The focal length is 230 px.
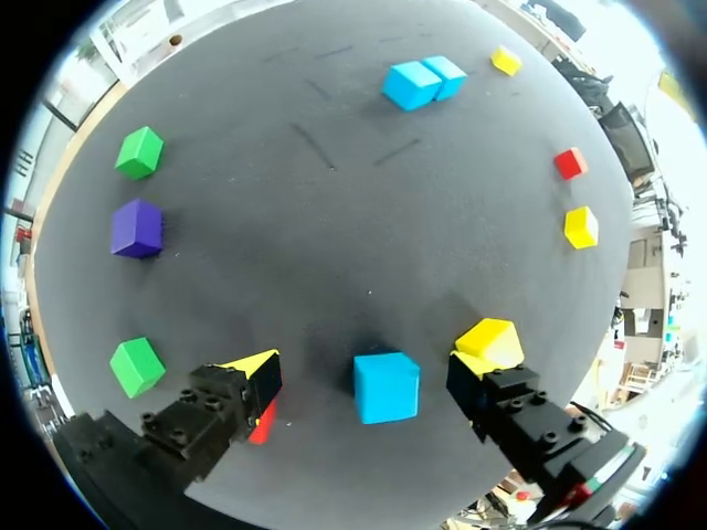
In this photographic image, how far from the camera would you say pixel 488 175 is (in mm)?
157

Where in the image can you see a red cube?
(262,425)

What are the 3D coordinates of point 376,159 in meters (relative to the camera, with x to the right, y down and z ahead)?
(0.008, -0.074, 0.143)

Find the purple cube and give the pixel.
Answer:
(135, 228)

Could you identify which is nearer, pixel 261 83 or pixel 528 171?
pixel 261 83

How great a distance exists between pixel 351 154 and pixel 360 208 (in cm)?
4.0

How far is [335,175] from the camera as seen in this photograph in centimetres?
13.8

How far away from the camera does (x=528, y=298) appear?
15.5 cm

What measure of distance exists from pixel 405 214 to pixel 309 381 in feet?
0.39

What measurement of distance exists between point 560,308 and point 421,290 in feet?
0.52

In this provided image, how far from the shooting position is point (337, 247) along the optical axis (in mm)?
135

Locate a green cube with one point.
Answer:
(135, 367)

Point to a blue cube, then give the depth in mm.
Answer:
(386, 390), 103 mm

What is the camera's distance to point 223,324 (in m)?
0.12

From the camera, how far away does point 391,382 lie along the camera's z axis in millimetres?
104

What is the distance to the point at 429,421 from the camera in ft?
0.44

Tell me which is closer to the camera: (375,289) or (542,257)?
(375,289)

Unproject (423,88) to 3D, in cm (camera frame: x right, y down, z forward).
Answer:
(4.3, -13.1, 12.6)

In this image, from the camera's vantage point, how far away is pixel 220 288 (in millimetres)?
122

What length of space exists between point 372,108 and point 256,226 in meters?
0.12
